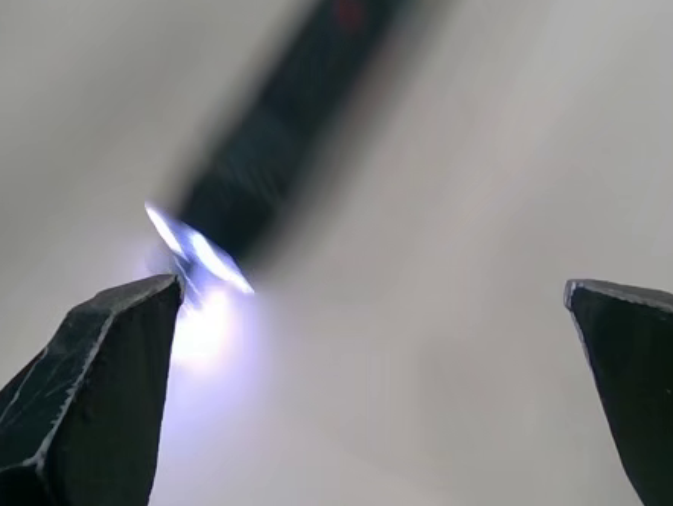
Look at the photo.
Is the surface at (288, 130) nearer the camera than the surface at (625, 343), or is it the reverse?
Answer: the surface at (625, 343)
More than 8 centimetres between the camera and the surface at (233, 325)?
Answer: yes
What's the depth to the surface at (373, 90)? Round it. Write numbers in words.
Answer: twenty-one centimetres
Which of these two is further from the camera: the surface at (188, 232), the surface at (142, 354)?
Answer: the surface at (188, 232)
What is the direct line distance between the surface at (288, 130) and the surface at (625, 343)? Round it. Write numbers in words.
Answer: fourteen centimetres
